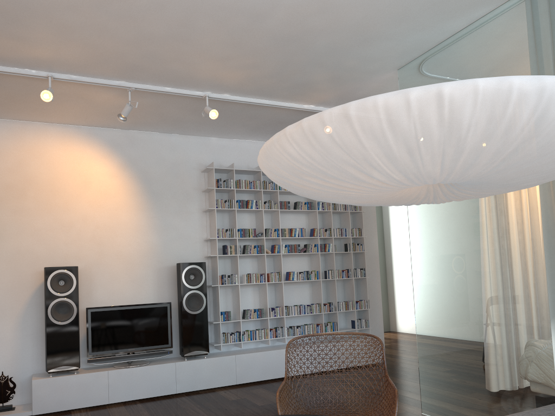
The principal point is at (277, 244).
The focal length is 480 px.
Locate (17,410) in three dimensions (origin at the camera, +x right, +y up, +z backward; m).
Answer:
(-2.32, -1.49, -4.28)

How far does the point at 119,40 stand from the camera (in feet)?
10.7

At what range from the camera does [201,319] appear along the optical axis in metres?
4.99

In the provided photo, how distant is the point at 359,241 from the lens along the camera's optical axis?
20.3ft

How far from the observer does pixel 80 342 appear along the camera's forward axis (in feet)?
15.7

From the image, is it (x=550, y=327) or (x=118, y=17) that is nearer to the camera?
(x=550, y=327)

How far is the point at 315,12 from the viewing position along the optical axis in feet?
9.98

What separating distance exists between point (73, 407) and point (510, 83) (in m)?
4.40

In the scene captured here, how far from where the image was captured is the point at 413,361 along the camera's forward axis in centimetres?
601

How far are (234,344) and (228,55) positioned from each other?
318 centimetres

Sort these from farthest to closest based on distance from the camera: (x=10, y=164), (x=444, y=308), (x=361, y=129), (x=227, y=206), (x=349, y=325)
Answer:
(x=349, y=325) > (x=227, y=206) > (x=10, y=164) > (x=444, y=308) > (x=361, y=129)

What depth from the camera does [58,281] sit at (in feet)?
14.7

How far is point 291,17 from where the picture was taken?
10.1ft

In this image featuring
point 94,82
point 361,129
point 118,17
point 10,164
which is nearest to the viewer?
point 361,129

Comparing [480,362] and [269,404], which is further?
[269,404]

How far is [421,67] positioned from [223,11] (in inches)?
64.2

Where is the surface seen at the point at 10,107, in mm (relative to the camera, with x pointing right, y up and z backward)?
(-2429, 1240, -4353)

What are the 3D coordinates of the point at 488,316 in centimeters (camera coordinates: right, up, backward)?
(140, -48, -318)

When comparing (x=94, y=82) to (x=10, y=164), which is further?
(x=10, y=164)

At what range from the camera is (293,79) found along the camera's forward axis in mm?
4059

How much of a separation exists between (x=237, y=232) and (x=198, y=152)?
3.36 ft

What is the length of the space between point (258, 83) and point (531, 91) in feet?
10.0

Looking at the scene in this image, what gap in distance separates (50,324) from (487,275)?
146 inches
